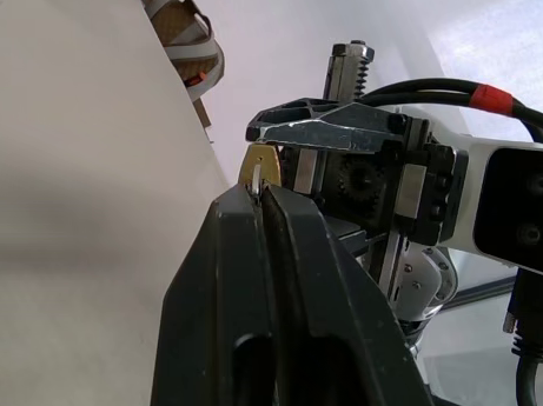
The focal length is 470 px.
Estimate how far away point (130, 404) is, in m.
0.316
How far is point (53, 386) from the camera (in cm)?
26.5
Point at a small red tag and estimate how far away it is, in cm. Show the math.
Location: (490, 99)
Edges: (472, 94), (512, 104)
Apparent size = √((512 − 472)² + (104 − 94)²) = 41 px
Actual size ≈ 1.5 cm
Depth = focal length × actual size / apparent size = 470 × 1.5 / 41 = 17.2 cm
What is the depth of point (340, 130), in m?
0.131
